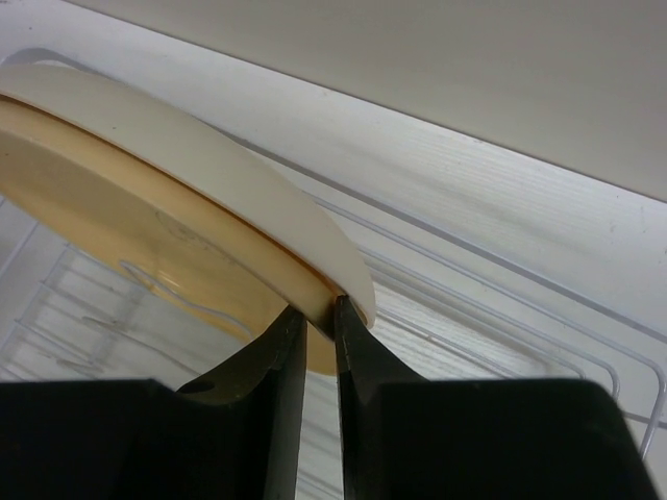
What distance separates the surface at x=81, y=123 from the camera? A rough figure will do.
10 centimetres

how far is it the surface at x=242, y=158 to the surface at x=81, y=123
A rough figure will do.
4 centimetres

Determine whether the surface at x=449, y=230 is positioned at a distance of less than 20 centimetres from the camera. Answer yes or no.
no

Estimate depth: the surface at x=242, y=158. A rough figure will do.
12 centimetres

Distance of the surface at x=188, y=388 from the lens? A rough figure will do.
7 centimetres

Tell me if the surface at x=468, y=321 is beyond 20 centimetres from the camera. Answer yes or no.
yes

